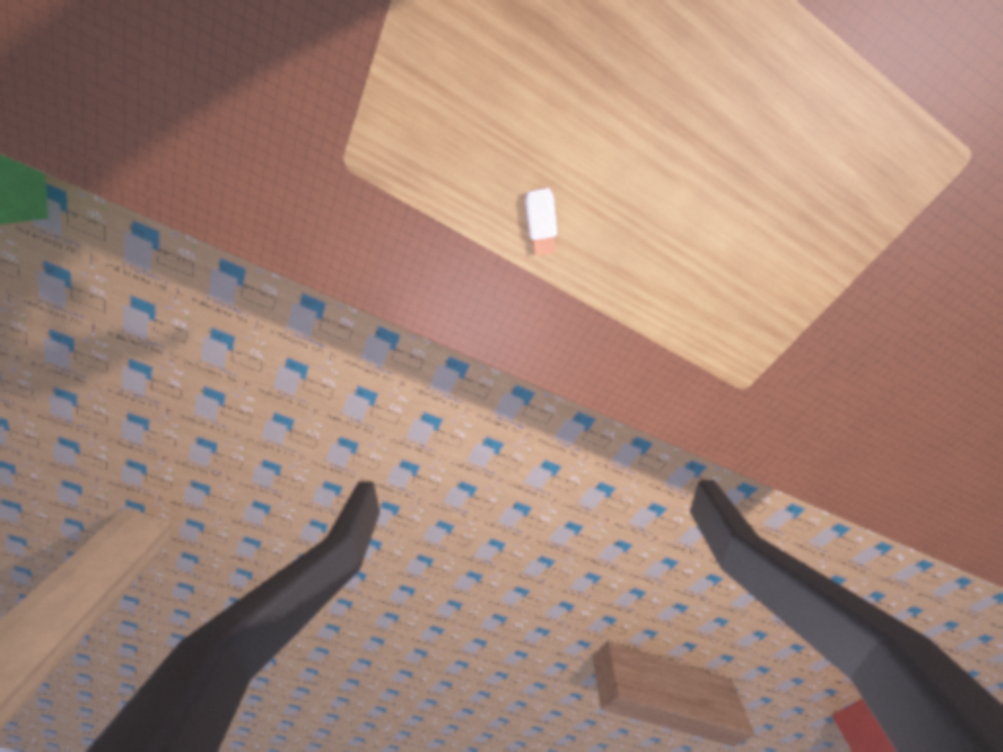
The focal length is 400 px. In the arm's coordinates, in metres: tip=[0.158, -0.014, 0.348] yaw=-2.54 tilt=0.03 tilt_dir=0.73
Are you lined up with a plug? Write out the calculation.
Plug: at (541, 220)
Spot straight below the gripper: (520, 266)
Gap right in the image ≈ 0.017 m
Gap up in the image ≈ 0.043 m
Image right, in the arm's axes = (cos(yaw), sin(yaw)) = (cos(-2.54), sin(-2.54)) = (-0.824, -0.566)
Image up, in the arm's axes = (-sin(yaw), cos(yaw)) = (0.566, -0.824)
Move = gap right × image right + gap up × image up = 0.017 × (-0.824, -0.566) + 0.043 × (0.566, -0.824) = (0.010, -0.045) m
Goal = tip + move = (0.158, -0.014) + (0.010, -0.045) = (0.168, -0.059) m
Length of the move = √(0.010² + (-0.045)²) = 0.046 m
Lined up (within 0.02 m)? 0.046 ≥ 0.02, so no
